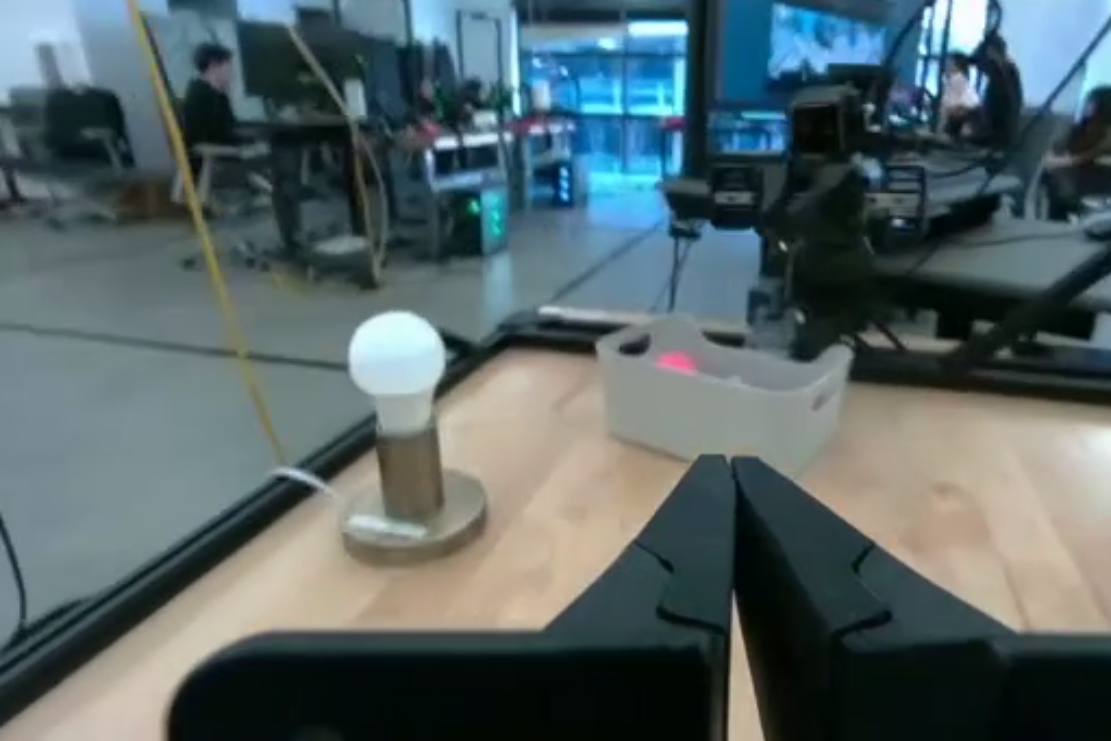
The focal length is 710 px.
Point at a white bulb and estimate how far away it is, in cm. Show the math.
Pixel: (396, 342)
Opposite edges: (376, 318), (427, 419)
Apparent size = sqrt((427 - 376)^2 + (419 - 318)^2) = 113 px
Actual size: about 7.2 cm
Distance = focal length * actual size / apparent size = 710 * 7.2 / 113 = 45.2 cm
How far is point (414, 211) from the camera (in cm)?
487.0
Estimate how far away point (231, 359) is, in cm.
309.0
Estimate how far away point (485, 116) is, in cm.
504.4
